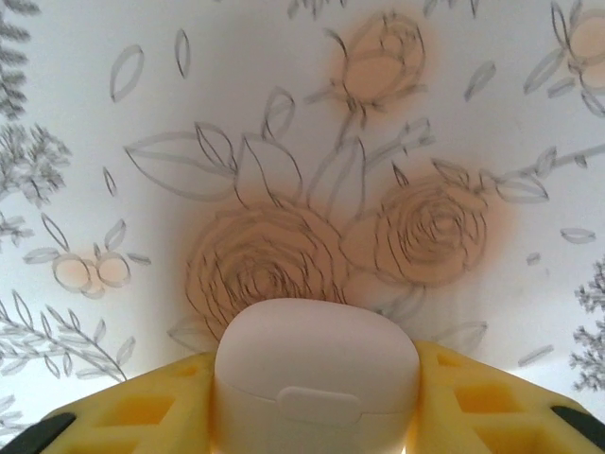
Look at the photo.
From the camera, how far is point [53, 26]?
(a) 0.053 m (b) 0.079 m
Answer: b
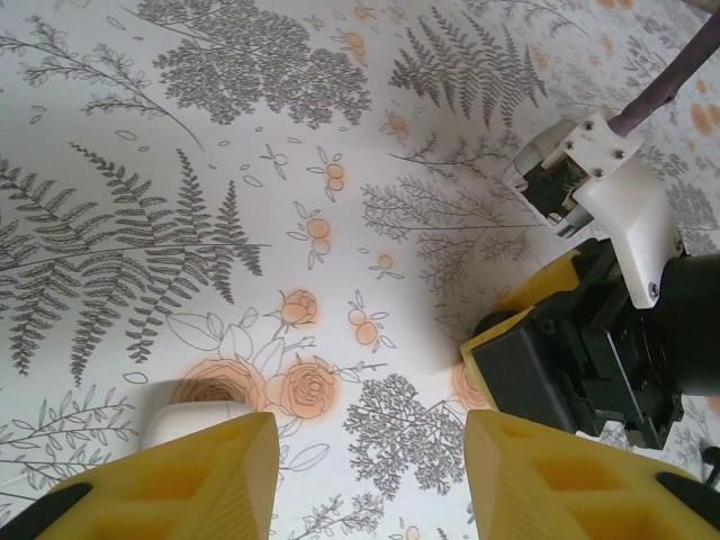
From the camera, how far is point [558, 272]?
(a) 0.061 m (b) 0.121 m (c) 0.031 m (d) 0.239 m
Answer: d
